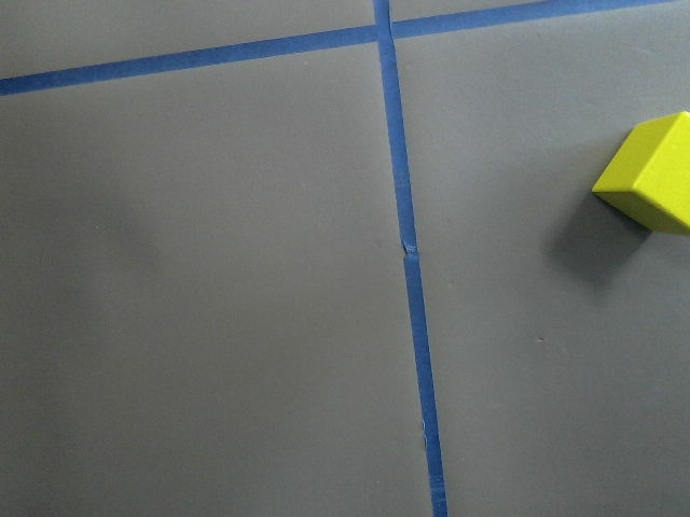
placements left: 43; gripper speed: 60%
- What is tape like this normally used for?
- It is normally used for masking off or marking out areas on a surface.
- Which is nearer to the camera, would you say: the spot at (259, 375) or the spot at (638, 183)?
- The spot at (638, 183).
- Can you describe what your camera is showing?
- I see a plain grey surface marked with crossing lines of blue tape, with a bright yellow block partly in view at the right edge.
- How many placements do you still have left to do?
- 43 placements
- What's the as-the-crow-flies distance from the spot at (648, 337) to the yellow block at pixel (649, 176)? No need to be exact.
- About 116 millimetres.
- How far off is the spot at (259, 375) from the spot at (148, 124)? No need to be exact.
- About 174 millimetres.
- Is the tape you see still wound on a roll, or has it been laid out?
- The tape has been laid out in strips on the surface.
